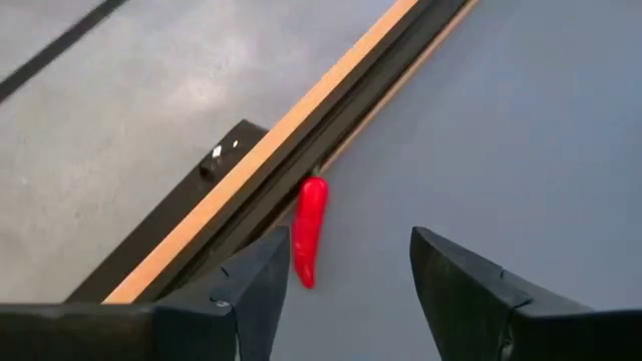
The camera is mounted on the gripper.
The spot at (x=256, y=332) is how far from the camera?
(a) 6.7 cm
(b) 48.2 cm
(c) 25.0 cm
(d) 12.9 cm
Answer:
(a)
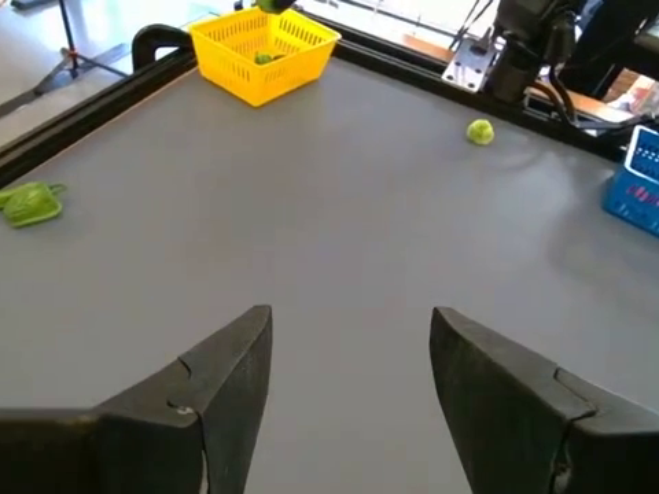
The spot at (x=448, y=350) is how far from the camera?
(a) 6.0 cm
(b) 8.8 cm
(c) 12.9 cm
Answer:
(b)
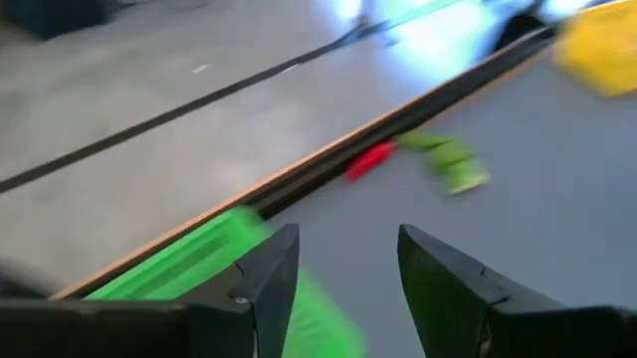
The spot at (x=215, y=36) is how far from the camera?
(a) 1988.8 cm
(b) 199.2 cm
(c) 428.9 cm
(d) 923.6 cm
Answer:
(b)
